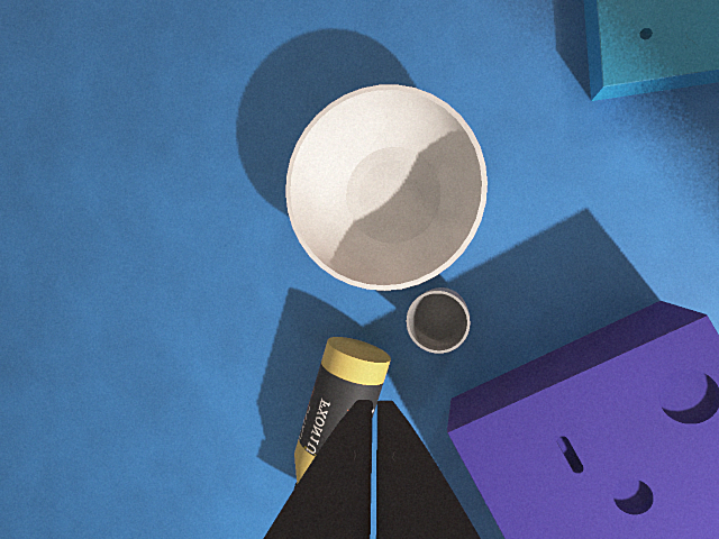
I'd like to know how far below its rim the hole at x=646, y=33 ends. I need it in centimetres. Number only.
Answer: 0.5
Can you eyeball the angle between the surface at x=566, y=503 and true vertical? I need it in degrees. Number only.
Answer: 90
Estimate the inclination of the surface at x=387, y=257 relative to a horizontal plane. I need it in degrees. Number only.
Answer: 46
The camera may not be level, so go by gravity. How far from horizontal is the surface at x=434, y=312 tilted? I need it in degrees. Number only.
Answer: 0
